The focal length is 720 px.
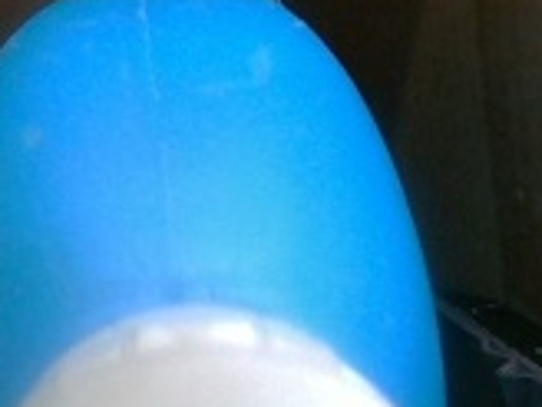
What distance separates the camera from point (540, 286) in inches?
3.38

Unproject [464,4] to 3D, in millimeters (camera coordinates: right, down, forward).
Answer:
(25, -26, 107)

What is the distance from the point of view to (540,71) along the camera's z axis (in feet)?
0.299

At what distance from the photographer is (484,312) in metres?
0.089

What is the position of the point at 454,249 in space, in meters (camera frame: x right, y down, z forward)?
(0.026, 0.007, 0.115)

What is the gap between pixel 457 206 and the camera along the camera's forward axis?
0.118 meters

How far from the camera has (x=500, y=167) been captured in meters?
0.103

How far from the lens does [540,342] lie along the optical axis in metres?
0.082

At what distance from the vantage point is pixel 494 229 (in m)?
0.095

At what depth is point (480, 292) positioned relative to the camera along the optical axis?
0.335 feet

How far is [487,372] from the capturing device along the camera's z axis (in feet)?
0.267
